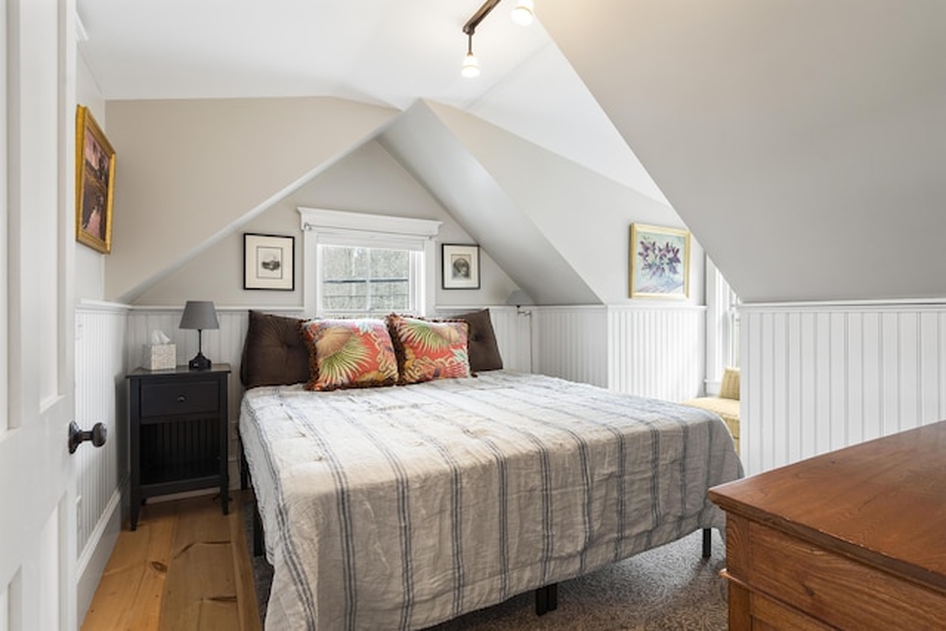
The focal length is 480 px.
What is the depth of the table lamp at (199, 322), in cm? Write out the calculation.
Edge pixels: (199, 300), (199, 370)
True size ≈ 38.8 cm
Size in the image = 370 - 300 = 70 px
Depth = focal length × true size / size in the image = 480 × 38.8 / 70 = 266.1 cm
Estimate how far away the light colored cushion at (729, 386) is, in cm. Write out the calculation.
Edge pixels: (730, 367), (729, 399)
True size ≈ 24.7 cm
Size in the image = √((730 - 729)² + (399 - 367)²) = 32 px
Depth = focal length × true size / size in the image = 480 × 24.7 / 32 = 370.5 cm
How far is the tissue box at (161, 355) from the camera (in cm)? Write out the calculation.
Edge pixels: (142, 357), (176, 357)
True size ≈ 18.3 cm
Size in the image = 176 - 142 = 34 px
Depth = focal length × true size / size in the image = 480 × 18.3 / 34 = 258.4 cm
